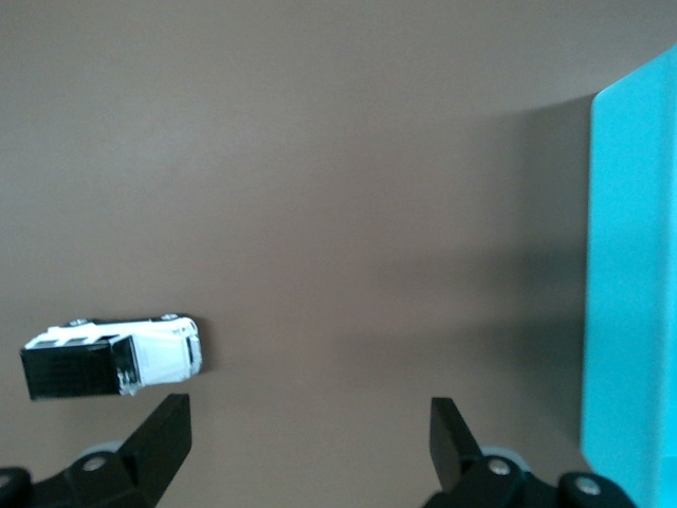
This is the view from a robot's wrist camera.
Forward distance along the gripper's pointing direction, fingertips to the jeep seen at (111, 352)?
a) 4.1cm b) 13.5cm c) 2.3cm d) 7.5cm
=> b) 13.5cm
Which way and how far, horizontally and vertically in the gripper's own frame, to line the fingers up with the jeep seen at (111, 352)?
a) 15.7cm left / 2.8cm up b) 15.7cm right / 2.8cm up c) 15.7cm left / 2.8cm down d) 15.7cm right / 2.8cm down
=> c) 15.7cm left / 2.8cm down
